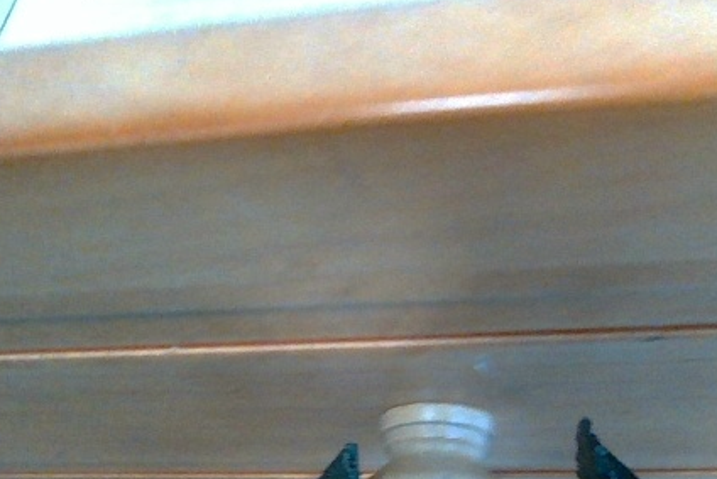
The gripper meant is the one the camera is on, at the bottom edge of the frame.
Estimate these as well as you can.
Operator: For the fingers to point straight at the knob seen at x=433, y=478, how much horizontal and vertical travel is needed in millimetres? No need to be exact. Don't use digits.
Robot: four millimetres left, then two millimetres down
